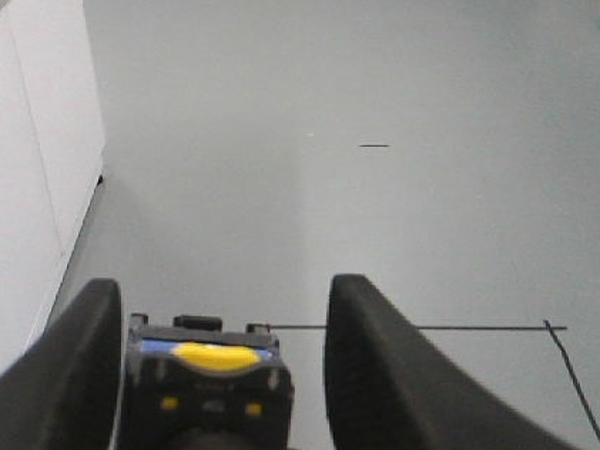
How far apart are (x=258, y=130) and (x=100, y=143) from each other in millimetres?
512

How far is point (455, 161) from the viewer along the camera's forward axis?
205.8 cm

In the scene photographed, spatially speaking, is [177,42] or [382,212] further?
[177,42]

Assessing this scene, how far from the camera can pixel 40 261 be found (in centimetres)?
146.5

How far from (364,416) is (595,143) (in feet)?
7.274

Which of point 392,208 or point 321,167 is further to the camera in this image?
point 321,167

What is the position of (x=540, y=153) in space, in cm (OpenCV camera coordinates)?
(68.2, -21.0, 209.3)

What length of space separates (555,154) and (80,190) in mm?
1323

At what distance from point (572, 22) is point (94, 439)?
3.055 metres

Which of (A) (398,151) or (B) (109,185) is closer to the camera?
(B) (109,185)

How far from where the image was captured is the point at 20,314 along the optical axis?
1.355 m

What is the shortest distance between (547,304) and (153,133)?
4.034 ft

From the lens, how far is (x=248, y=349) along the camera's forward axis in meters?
0.129

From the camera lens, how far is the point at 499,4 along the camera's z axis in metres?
2.985

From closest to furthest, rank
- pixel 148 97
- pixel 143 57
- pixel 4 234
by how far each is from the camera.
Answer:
pixel 4 234, pixel 148 97, pixel 143 57

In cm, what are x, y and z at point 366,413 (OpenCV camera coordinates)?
(0.9, 2.5, 9.9)

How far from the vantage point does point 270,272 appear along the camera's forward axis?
1.687m

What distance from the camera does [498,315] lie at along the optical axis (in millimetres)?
1593

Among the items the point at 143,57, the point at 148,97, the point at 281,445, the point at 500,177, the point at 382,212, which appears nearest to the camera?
the point at 281,445

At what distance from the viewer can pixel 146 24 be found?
9.527 ft

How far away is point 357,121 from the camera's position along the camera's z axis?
7.349ft

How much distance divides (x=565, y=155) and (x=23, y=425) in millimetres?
2166

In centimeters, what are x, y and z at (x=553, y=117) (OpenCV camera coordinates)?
(77.5, -33.6, 225.0)
